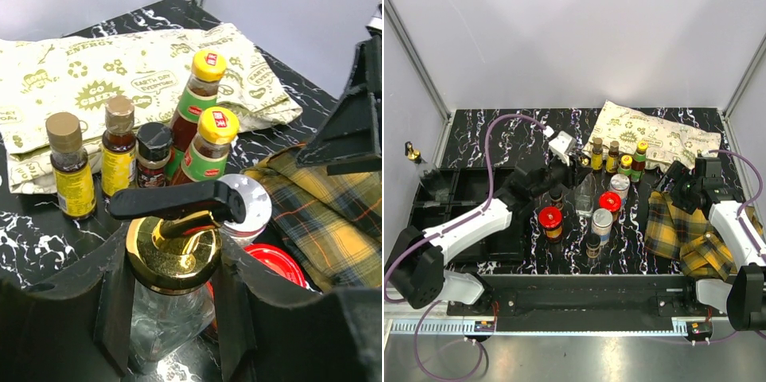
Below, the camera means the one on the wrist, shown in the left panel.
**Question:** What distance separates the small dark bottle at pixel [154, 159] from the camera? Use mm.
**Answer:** 350mm

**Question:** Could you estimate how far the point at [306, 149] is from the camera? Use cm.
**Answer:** 31.5cm

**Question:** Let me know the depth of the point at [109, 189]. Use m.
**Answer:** 0.382m

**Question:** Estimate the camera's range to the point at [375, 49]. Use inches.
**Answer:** 10.4in

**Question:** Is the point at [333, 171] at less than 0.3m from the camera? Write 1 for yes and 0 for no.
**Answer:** 0

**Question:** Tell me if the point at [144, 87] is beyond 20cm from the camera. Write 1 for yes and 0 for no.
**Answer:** 1

